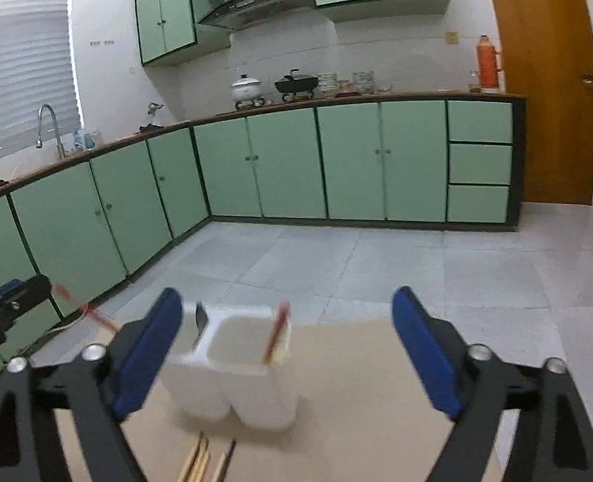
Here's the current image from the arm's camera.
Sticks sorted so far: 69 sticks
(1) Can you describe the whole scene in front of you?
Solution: You are looking across a kitchen with green cabinets, a dark-edged countertop and a pale tiled floor. Pots and glassware sit on the counter, and a wooden door is at the right. Close to you, a white two-compartment container and some thin sticks rest on a tan surface between your gripper's jaws.
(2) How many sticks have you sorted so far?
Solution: You have sorted 69 sticks so far.
(3) How distant is the white two-compartment plastic holder seen at (x=237, y=388) from the surface at (x=448, y=9)?
Solution: 2.28 m.
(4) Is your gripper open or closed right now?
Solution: Your gripper is open.
